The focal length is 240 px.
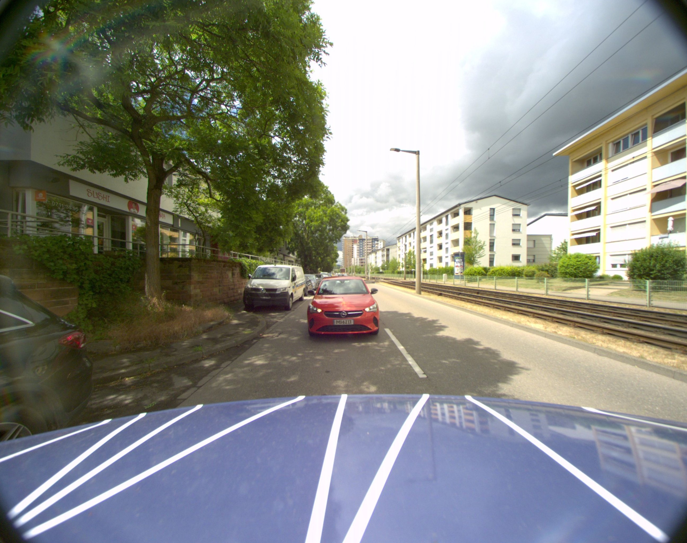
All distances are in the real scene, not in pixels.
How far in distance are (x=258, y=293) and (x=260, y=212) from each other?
4892 millimetres

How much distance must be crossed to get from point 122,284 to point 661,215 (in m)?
32.7

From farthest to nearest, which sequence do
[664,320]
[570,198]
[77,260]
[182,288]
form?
[570,198], [664,320], [182,288], [77,260]

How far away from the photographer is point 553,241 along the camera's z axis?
44.2 meters

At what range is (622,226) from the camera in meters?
21.6

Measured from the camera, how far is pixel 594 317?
30.2 feet

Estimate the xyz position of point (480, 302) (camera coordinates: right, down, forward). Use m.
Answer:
(7.82, 1.60, 13.88)

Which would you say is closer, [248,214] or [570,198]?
[248,214]

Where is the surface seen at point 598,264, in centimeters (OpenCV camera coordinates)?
(2481, -94, 2356)

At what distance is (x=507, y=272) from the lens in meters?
28.9

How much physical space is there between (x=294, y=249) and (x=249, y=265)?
77.9 feet

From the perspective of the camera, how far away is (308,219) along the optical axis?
3044 centimetres

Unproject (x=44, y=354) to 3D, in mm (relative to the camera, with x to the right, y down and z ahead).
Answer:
(-2333, 623, 1877)

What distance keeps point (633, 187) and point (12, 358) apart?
33.9 m

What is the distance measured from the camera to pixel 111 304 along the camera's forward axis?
17.8ft

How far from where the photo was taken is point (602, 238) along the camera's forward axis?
2305cm

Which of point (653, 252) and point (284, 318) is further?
point (653, 252)

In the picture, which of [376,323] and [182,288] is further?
[182,288]

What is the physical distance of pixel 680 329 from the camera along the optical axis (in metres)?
6.98

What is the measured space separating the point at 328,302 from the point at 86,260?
463 centimetres

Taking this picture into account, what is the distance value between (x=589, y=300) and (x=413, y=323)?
11.6 m

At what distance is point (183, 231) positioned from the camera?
533 inches

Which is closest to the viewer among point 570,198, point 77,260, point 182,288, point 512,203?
point 77,260
